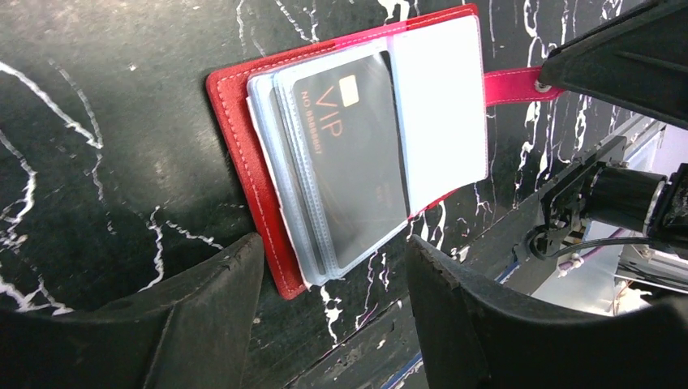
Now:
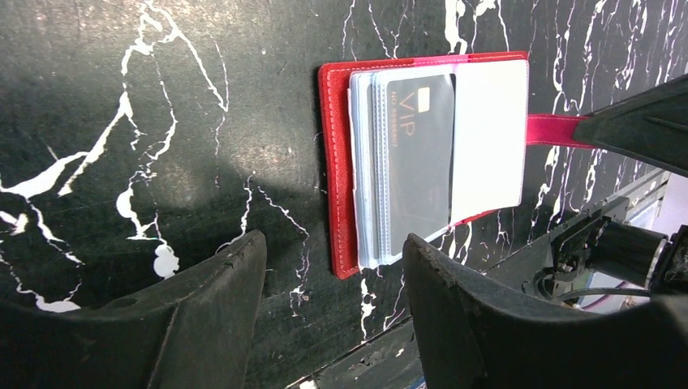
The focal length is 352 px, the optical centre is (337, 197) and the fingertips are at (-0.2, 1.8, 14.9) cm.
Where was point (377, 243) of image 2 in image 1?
[320, 259]
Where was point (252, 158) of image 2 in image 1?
[151, 192]
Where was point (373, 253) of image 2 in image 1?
[318, 269]
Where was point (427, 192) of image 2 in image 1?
[373, 191]
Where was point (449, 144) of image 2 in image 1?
[394, 132]
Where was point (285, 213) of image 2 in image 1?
[208, 241]
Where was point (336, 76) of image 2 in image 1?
[230, 84]
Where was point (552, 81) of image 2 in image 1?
[524, 27]
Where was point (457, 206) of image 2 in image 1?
[415, 196]
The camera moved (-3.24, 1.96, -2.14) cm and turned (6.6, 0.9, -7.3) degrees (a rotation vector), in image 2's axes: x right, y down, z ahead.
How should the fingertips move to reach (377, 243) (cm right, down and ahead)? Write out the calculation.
In image 1: (320, 259)
Lens distortion: small
Without the rotation = (320, 259) rotated by (-6.6, -0.9, 7.3) degrees = (303, 299)
Shift in x = 303 − 377 = -74 px
Pixels from centre = 303 − 337 = -34 px
Depth = (focal length × move right − pixels from centre × move ahead) / shift = (352 × (-3.24) − (-34) × (-2.14)) / (-74) = (-1140.48 − 72.76) / (-74) = -1213.24 / (-74) = 16.4 cm
Right of the camera = (x − centre x) × depth / focal length = (377 − 337) × 16.4 / 352 = 1.9 cm
Down from the camera = (y − centre y) × depth / focal length = (243 − 197) × 16.4 / 352 = 2.1 cm
Offset = (right, down, depth) − fingertips = (1.9, 2.1, 16.4) − (-0.2, 1.8, 14.9) = (2.1, 0.3, 1.5) cm
Between the fingers? maybe
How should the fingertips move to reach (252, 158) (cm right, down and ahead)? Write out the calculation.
In image 1: (151, 192)
Lens distortion: small
Without the rotation = (151, 192) rotated by (-6.6, -0.9, 7.3) degrees = (143, 208)
Shift in x = 143 − 252 = -109 px
Pixels from centre = 143 − 337 = -194 px
Depth = (focal length × move right − pixels from centre × move ahead) / shift = (352 × (-3.24) − (-194) × (-2.14)) / (-109) = (-1140.48 − 415.16) / (-109) = -1555.64 / (-109) = 14.3 cm
Right of the camera = (x − centre x) × depth / focal length = (252 − 337) × 14.3 / 352 = -3.5 cm
Down from the camera = (y − centre y) × depth / focal length = (158 − 197) × 14.3 / 352 = -1.6 cm
Offset = (right, down, depth) − fingertips = (-3.5, -1.6, 14.3) − (-0.2, 1.8, 14.9) = (-3.3, -3.4, -0.6) cm
Between the fingers? no
